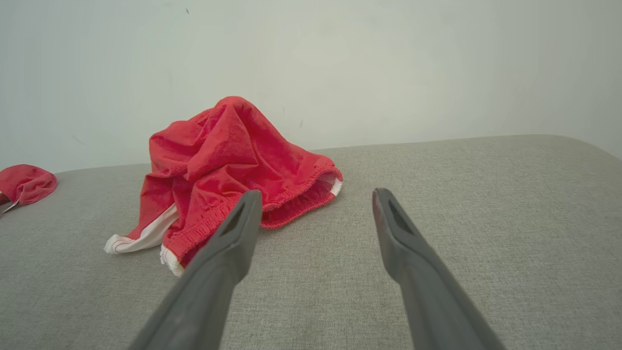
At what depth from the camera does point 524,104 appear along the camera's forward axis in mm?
534

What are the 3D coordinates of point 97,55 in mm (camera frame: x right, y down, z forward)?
(-463, -259, 631)

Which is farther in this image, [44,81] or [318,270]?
[44,81]

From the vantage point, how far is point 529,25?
479 millimetres

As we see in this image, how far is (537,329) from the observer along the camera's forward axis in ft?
0.53

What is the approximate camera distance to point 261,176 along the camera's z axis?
298mm

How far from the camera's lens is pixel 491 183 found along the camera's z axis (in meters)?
0.30

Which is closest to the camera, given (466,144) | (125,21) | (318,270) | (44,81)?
(318,270)

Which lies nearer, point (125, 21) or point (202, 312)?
point (202, 312)

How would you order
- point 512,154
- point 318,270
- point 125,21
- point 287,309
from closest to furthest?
point 287,309 → point 318,270 → point 512,154 → point 125,21

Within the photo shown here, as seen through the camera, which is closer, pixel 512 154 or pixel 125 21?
pixel 512 154

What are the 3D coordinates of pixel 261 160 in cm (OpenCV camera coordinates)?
(-5.2, -1.6, 30.2)

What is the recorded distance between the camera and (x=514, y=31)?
1.596 ft

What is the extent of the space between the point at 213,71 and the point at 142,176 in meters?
0.27

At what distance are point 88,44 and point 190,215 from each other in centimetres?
60.8

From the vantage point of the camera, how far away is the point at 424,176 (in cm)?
33.0

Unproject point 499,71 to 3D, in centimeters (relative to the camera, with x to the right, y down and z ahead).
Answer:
(36.4, -20.1, 51.8)

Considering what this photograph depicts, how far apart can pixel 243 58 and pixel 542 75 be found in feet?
1.93

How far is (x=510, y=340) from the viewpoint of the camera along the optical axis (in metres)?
0.16

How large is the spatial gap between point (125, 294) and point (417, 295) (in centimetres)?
26.4

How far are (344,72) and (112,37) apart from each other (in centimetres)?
49.3

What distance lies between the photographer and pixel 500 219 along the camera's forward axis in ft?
0.81

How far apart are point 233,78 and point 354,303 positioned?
539 millimetres
